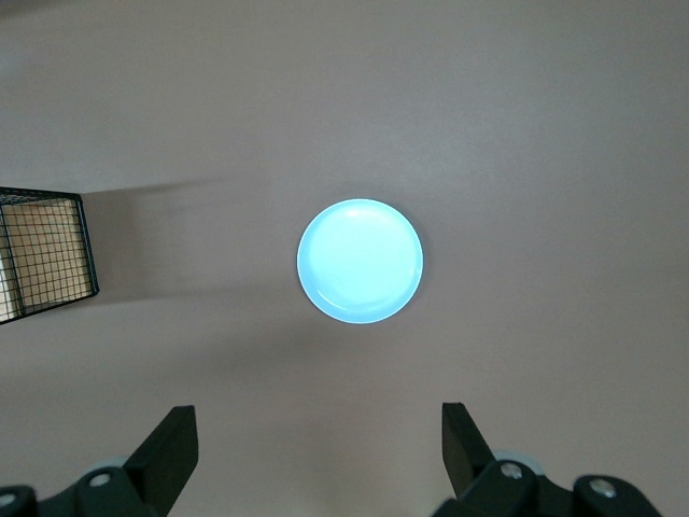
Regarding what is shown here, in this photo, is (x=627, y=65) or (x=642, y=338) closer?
(x=627, y=65)

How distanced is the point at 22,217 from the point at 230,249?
0.26m

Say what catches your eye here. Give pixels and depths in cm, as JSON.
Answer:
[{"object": "pale blue plate", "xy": [360, 261], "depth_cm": 62.4}]

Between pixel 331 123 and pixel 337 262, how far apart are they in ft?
0.67

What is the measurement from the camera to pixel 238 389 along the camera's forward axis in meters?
0.66

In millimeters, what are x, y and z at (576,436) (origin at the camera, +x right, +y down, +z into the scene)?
(358, 276, 645)

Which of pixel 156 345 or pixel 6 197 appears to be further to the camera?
pixel 156 345

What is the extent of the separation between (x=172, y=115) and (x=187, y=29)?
0.408 feet

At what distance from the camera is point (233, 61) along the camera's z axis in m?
0.60

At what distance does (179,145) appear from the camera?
0.62 m

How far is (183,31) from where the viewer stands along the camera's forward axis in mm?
599

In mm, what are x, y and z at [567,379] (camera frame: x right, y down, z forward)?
(339, 184, 636)

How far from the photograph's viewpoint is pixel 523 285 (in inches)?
24.50

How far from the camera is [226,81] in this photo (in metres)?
0.60

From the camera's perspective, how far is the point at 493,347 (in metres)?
0.63

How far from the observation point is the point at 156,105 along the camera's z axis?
0.61 metres

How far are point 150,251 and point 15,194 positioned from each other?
18.0 centimetres

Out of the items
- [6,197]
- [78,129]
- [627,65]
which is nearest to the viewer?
[6,197]
